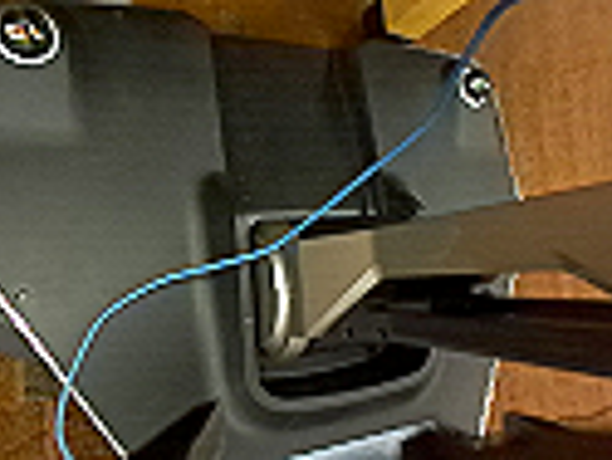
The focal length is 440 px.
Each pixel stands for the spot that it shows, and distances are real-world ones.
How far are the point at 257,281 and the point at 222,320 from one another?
0.049 metres

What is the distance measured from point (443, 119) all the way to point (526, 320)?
0.430 m

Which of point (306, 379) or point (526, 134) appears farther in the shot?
point (526, 134)

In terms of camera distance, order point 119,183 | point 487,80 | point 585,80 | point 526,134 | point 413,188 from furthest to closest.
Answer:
point 585,80
point 526,134
point 487,80
point 413,188
point 119,183

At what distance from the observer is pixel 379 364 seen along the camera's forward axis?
47.4 cm

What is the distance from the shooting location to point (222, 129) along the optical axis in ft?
1.551

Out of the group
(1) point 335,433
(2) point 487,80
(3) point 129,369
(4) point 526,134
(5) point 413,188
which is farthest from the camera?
(4) point 526,134

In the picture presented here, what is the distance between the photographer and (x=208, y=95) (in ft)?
1.450

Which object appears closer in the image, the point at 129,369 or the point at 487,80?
the point at 129,369

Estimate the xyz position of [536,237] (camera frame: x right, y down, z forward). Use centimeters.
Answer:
(8.8, 0.3, 17.6)

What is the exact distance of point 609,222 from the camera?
15.3 centimetres

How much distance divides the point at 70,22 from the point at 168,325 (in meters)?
0.295

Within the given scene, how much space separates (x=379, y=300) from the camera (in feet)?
0.991

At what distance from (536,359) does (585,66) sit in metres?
1.297

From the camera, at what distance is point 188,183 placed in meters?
0.411

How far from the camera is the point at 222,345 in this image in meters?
0.383

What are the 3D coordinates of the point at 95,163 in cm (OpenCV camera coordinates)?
(-18.7, -5.9, 38.4)

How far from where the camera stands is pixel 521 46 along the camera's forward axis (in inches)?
43.75

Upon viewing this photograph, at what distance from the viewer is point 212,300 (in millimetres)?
386

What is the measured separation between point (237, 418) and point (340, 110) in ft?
1.217

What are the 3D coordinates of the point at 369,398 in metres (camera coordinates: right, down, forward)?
(0.063, 0.169, 0.448)

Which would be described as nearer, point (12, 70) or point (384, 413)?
point (12, 70)

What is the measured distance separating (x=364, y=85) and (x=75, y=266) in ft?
1.245
